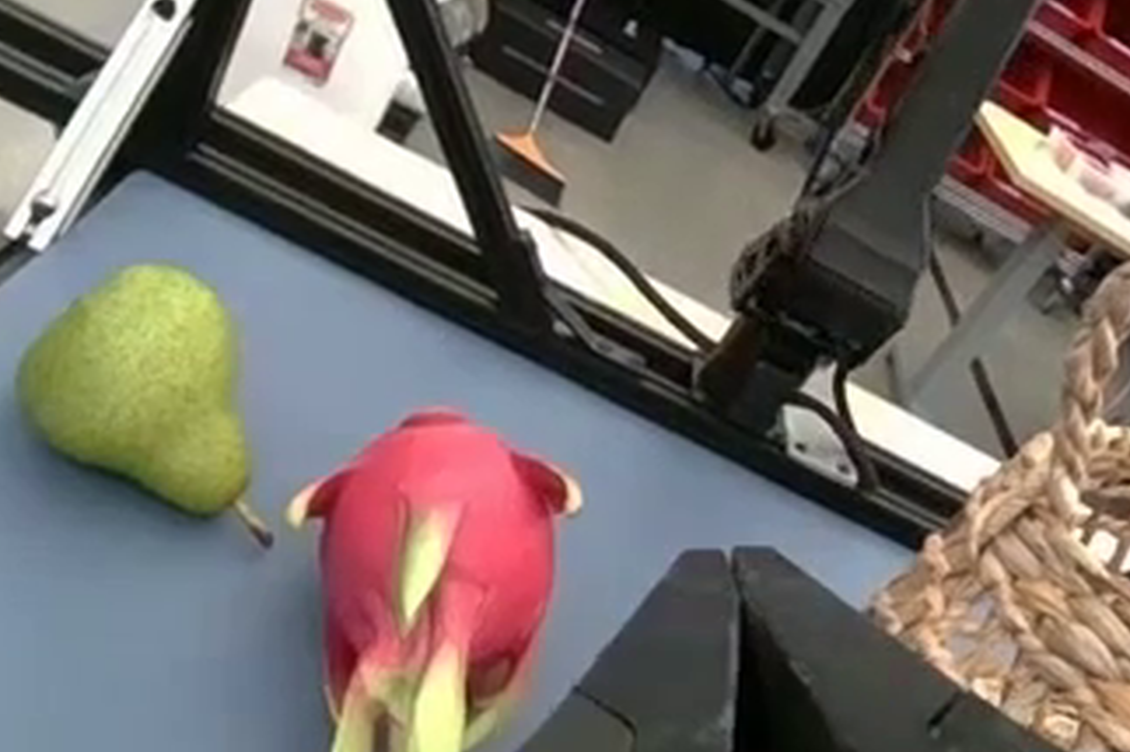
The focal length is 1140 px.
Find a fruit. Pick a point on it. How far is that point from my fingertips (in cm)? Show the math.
Where the fingertips would meet: at (723, 591), depth ≈ 10.9 cm
Fruit: at (131, 362), depth ≈ 39.2 cm
Ahead = object depth - fingertip depth = 39.2 - 10.9 = 28.3 cm
Right of the fingertips ≈ -17.8 cm
Down from the fingertips ≈ -3.1 cm
Distance = sqrt(ahead^2 + right^2 + down^2) = sqrt(28.3^2 + (-17.8)^2 + (-3.1)^2) = 33.6 cm
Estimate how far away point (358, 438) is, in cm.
51.4
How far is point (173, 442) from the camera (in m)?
0.405
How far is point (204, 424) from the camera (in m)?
0.411
